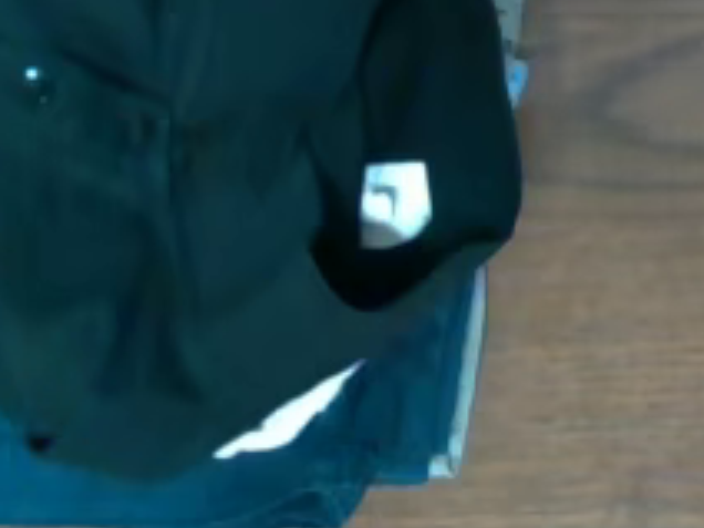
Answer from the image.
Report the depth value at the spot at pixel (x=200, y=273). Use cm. ~38.9 centimeters.
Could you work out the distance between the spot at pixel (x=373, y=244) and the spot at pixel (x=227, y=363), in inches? ~2.6 inches.
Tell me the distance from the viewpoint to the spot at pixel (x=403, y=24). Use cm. ~39.2 centimeters.
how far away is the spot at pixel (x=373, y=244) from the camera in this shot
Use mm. ~399 millimeters.
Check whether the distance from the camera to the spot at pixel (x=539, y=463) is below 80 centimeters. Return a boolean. True
